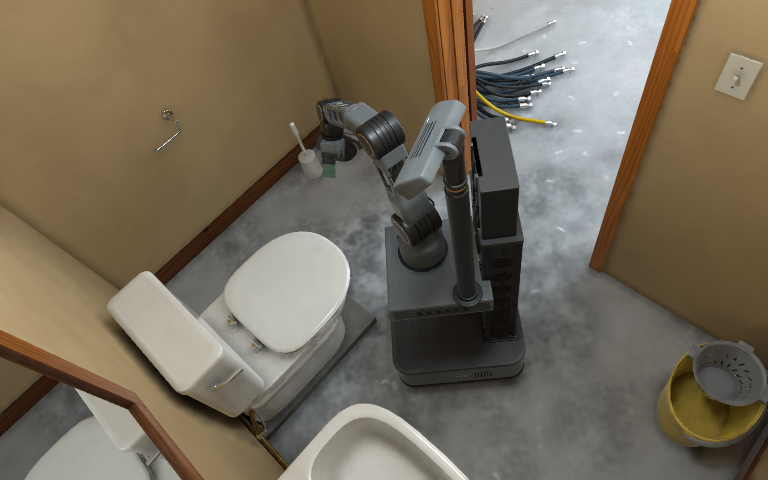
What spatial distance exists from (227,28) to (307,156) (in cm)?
77.2

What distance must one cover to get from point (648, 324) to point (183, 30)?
2.221m

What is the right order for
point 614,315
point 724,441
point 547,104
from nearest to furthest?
point 724,441 → point 614,315 → point 547,104

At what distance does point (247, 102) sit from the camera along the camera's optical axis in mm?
2543

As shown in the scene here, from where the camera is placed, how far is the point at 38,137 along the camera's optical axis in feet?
6.316

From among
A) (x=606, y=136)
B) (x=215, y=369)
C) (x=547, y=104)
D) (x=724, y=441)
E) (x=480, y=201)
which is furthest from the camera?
(x=547, y=104)

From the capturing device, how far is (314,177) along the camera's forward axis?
292.3cm

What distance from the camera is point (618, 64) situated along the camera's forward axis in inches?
116.71

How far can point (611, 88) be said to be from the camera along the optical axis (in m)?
2.887

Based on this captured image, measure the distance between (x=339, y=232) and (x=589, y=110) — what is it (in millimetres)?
1465

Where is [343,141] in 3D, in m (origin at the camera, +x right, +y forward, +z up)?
(-0.129, 1.707, 0.313)

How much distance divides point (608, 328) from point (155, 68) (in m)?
2.114

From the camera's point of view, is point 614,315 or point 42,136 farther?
point 614,315

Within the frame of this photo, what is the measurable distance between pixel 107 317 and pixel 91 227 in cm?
64.5

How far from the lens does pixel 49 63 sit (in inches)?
71.86

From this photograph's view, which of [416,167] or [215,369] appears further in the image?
[215,369]

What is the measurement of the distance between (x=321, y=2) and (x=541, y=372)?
1847 mm

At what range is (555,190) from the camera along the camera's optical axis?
2.626m

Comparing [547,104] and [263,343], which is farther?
[547,104]

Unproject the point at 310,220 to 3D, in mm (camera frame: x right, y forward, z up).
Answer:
(-382, 2796, 101)

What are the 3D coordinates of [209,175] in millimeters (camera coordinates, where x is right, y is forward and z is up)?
(-846, 2605, 313)

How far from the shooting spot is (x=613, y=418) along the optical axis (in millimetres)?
2063

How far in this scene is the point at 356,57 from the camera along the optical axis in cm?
251.4
